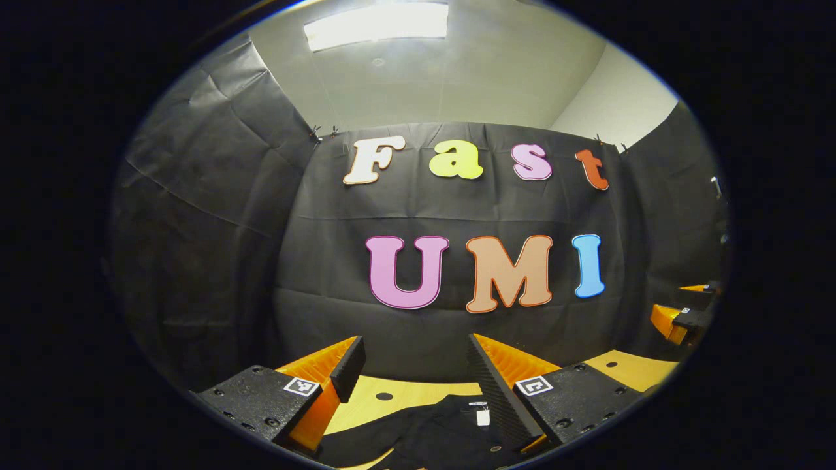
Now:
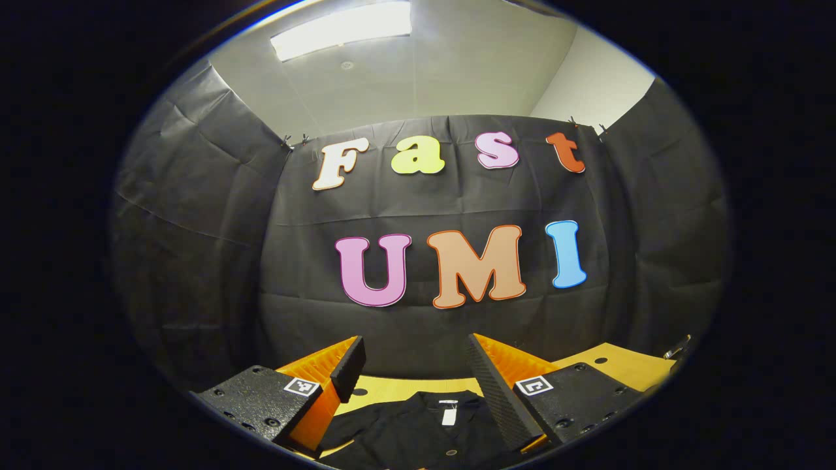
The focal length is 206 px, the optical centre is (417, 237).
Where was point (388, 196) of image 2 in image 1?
[426, 197]
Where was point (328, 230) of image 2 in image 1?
[358, 226]
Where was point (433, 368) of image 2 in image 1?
[457, 372]
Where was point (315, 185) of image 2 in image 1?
[346, 179]
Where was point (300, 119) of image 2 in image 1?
[325, 111]
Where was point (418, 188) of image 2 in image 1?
[456, 192]
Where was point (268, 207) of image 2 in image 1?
[292, 198]
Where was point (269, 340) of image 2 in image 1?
[281, 340]
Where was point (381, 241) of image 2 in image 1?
[418, 242]
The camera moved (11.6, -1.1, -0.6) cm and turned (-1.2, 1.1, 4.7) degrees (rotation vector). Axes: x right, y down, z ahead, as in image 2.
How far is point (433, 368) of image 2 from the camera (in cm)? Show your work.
Same point in image 1: (457, 372)
Lens distortion: too large to triangulate
Depth by eye ≈ 59.0 cm
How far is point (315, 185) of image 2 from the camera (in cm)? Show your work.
Same point in image 1: (346, 179)
Lens distortion: too large to triangulate
Depth by eye ≈ 87.7 cm
